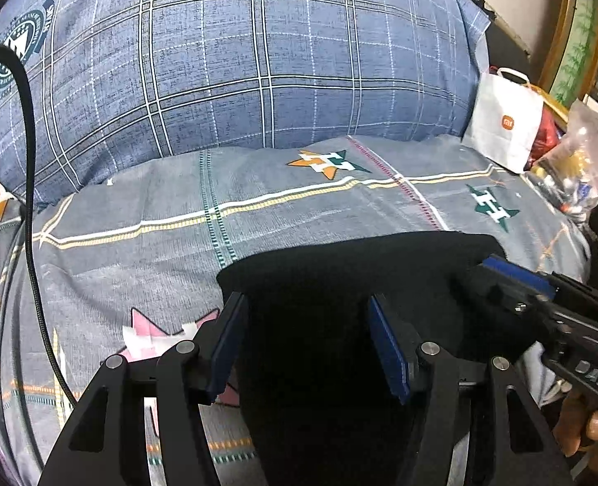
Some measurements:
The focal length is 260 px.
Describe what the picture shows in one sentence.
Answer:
A robotic gripper is positioned over a piece of fabric on a patterned bedsheet, with a pillow behind it and some bags off to the side.
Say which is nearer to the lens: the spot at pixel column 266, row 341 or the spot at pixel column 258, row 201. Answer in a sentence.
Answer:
Depth-wise, of the spot at pixel column 266, row 341 and the spot at pixel column 258, row 201, the nearer is the spot at pixel column 266, row 341.
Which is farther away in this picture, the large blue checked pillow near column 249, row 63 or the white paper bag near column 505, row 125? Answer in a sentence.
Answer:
Given the large blue checked pillow near column 249, row 63 and the white paper bag near column 505, row 125, the farther one from the lens is the white paper bag.
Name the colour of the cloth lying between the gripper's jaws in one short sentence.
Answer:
The cloth is black.
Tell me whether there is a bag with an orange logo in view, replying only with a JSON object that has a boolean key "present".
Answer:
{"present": true}
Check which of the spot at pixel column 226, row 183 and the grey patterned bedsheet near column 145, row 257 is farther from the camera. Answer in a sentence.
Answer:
Between the spot at pixel column 226, row 183 and the grey patterned bedsheet near column 145, row 257, the greater distance from the camera belongs to the spot at pixel column 226, row 183.
